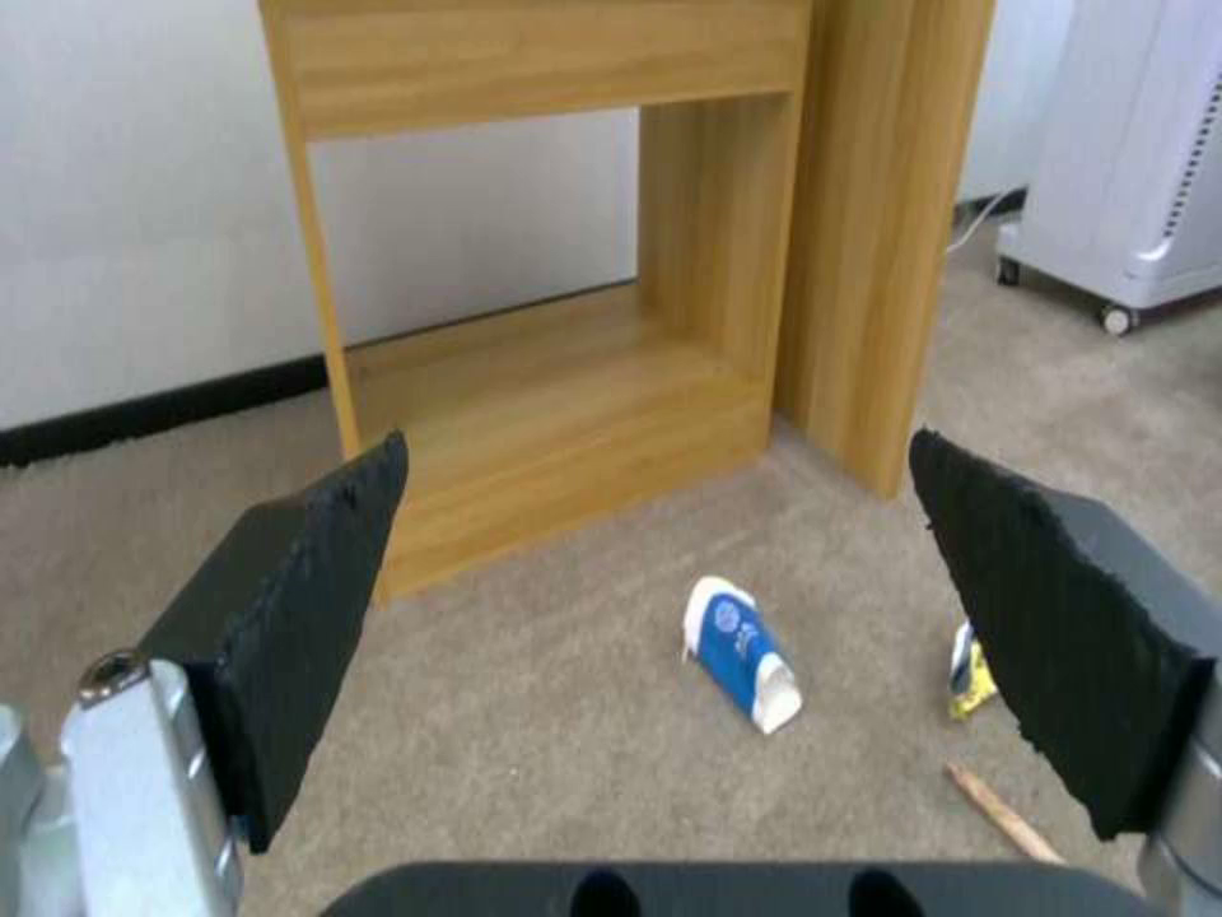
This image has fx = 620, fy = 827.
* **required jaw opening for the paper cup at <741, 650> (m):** 0.071
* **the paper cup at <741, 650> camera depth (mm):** 582
